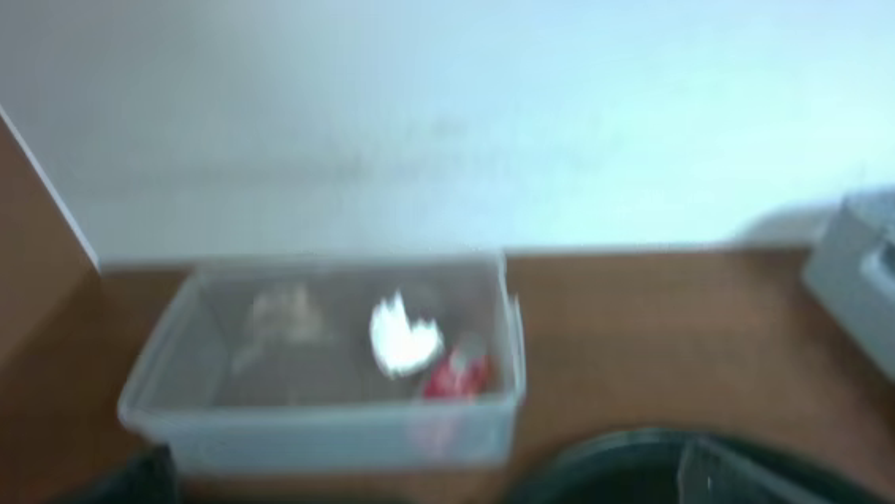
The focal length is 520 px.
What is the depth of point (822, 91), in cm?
51.6
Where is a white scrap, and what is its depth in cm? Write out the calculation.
Location: (407, 343)
Opposite edges: (382, 300), (420, 368)
Apparent size = √((420 - 382)² + (368 - 300)²) = 78 px
Physical size ≈ 8.3 cm
Distance from the camera = focal length × physical size / apparent size = 520 × 8.3 / 78 = 55.3 cm
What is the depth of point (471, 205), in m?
0.632
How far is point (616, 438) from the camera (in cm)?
42.5
